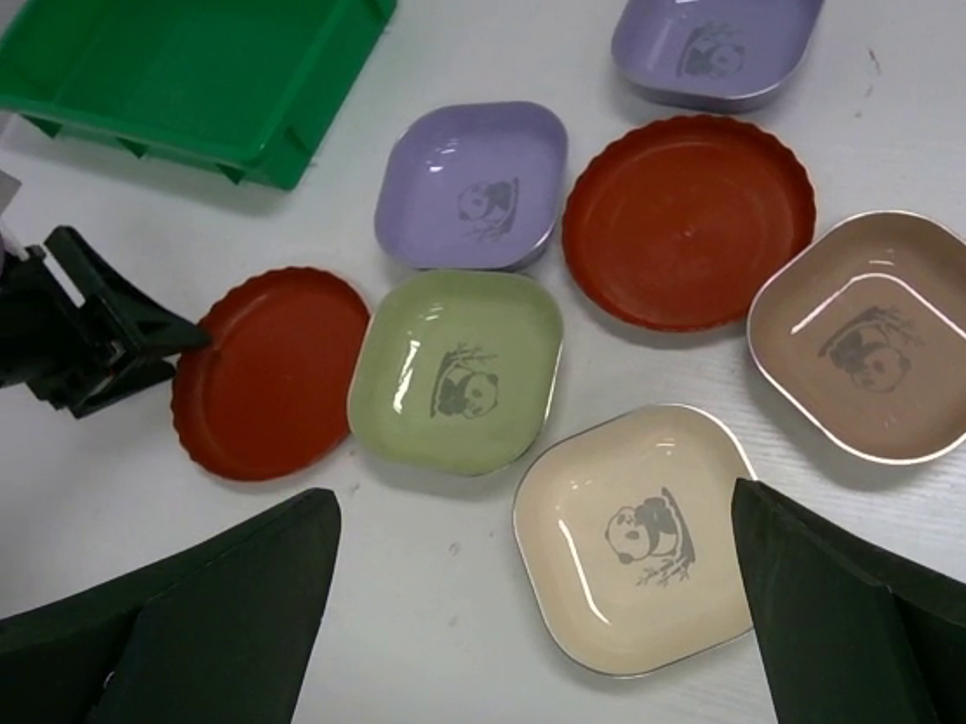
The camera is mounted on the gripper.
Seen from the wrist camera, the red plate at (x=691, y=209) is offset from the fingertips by ten centimetres to the right.
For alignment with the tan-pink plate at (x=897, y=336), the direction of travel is right.
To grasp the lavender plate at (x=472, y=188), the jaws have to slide left.
